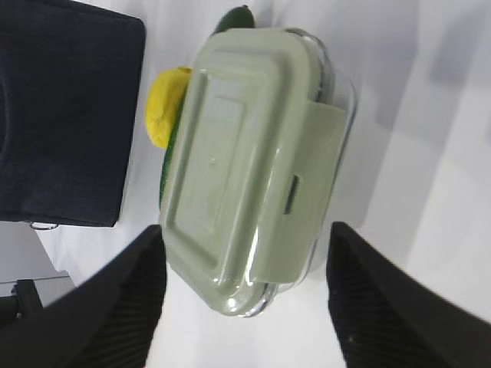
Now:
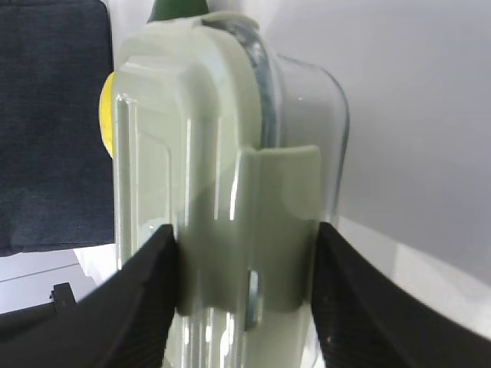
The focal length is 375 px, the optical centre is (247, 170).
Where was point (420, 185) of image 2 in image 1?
[396, 149]
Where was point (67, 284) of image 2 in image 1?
[31, 280]
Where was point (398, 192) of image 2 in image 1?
[382, 155]
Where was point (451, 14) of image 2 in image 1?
[423, 50]
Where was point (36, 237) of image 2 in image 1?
[46, 207]
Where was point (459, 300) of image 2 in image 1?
[414, 217]
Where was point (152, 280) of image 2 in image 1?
on the gripper
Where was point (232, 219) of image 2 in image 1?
[291, 142]
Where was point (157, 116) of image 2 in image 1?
[239, 84]
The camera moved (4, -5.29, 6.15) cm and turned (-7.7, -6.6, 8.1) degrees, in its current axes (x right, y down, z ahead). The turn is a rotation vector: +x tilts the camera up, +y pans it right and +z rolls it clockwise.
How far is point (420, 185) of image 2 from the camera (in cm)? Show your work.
Match in image 1: (396, 149)
Lens distortion: small
Corrected for the turn = (396, 149) rotated by (7.7, 6.6, -8.1) degrees = (444, 69)
Disparity in y = 69 − 185 = -116 px
Pixels from centre = 69 − 170 = -101 px
Depth = (focal length × move down − pixels from centre × move ahead) / disparity = (375 × (-5.29) − (-101) × 6.15) / (-116) = (-1983.75 − (-621.15)) / (-116) = -1362.6 / (-116) = 11.7 cm
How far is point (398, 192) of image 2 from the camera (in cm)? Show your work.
Match in image 1: (382, 155)
Lens distortion: small
Corrected for the turn = (382, 155) rotated by (7.7, 6.6, -8.1) degrees = (429, 78)
Disparity in y = 78 − 192 = -114 px
Pixels from centre = 78 − 170 = -92 px
Depth = (focal length × move down − pixels from centre × move ahead) / disparity = (375 × (-5.29) − (-92) × 6.15) / (-114) = (-1983.75 − (-565.8)) / (-114) = -1417.95 / (-114) = 12.4 cm
